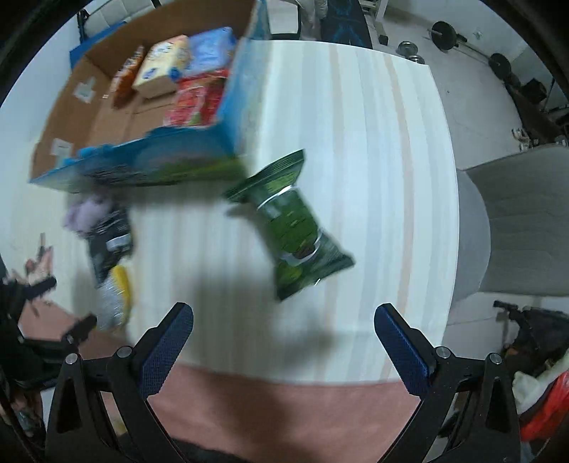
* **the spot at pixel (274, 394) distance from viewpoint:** 20.2 centimetres
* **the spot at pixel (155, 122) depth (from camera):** 20.8 centimetres
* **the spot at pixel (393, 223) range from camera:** 19.7 centimetres
